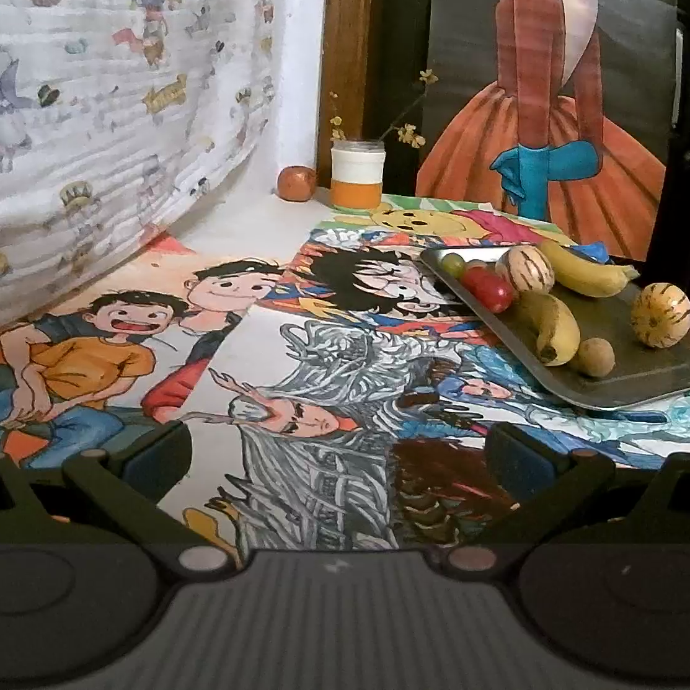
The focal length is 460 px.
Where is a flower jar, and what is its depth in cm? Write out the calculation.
Pixel: (356, 176)
Edge pixels: (332, 174), (383, 176)
Size in pixels = √((383 − 332)² + (176 − 174)²) = 51 px
Actual size ≈ 7.7 cm
Distance = focal length × actual size ÷ size in pixels = 460 × 7.7 ÷ 51 = 69.5 cm
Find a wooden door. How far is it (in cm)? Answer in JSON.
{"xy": [353, 26], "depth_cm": 66.5}
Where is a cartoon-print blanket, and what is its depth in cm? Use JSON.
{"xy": [41, 70], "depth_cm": 20.9}
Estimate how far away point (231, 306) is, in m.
0.342
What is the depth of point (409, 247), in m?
0.521
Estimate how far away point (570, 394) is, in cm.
23.6
